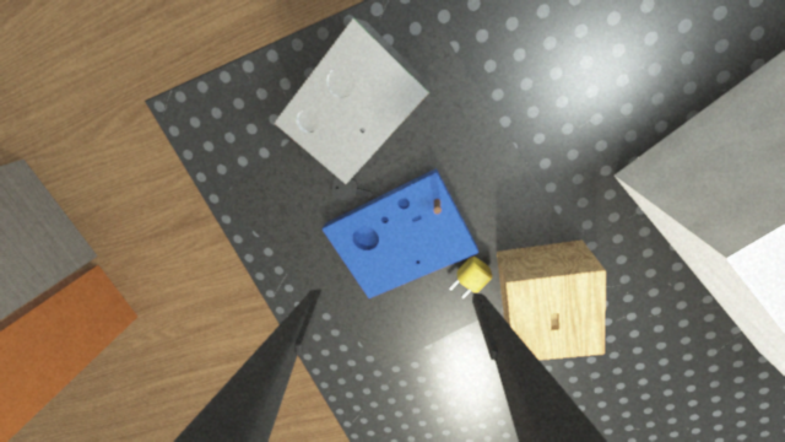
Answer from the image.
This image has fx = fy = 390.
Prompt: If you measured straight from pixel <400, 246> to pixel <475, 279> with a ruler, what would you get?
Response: Approx. 9.4cm.

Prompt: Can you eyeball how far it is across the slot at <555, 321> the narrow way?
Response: Approx. 0.9cm.

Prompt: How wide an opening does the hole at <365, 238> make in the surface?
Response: Approx. 3.1cm.

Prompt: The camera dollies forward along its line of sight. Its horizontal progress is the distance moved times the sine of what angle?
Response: Approx. 25 degrees.

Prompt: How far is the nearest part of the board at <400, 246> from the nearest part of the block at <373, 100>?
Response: Approx. 4.5cm.

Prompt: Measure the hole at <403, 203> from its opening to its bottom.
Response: Approx. 0.7cm.

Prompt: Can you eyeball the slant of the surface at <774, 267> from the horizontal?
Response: Approx. 0 degrees.

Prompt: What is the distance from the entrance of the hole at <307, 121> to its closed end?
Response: Approx. 0.7cm.

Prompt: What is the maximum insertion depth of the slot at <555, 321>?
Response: Approx. 0.7cm.

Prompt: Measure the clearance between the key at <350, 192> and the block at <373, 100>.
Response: Approx. 2.0cm.

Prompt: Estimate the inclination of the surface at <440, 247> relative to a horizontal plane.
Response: Approx. 0 degrees.

